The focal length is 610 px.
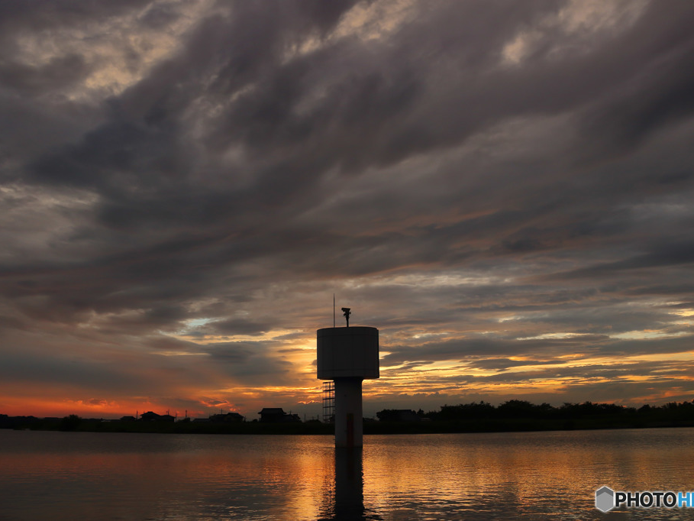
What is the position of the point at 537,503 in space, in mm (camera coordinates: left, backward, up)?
(-8439, -27202, -10842)

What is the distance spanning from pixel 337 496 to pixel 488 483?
426 inches

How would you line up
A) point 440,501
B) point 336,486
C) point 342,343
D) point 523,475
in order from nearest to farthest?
point 440,501, point 336,486, point 523,475, point 342,343

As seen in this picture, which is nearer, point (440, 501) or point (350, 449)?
point (440, 501)

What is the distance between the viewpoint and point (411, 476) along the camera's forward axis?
132ft

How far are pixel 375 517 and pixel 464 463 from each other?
1217 inches

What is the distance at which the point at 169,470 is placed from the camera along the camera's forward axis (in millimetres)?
47869

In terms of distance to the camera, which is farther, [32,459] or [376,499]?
[32,459]

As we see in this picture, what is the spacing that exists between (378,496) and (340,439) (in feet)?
115

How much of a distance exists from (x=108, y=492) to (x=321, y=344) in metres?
31.7

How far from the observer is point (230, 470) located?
47.6m

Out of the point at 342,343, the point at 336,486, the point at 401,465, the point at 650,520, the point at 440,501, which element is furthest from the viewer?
the point at 342,343

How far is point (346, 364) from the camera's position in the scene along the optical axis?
198ft

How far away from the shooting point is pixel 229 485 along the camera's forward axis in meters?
35.8

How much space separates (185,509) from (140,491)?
865cm

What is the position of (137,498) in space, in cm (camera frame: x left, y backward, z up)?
(1030, -2976, -1171)

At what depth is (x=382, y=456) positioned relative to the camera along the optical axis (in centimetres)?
6125

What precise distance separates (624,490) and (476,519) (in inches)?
519

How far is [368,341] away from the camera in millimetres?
61181

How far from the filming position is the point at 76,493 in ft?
105

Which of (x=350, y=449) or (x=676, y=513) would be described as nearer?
(x=676, y=513)

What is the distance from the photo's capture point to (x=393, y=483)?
35.4 meters

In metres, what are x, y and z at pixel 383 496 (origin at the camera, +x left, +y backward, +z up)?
(-1.77, -29.57, -11.50)
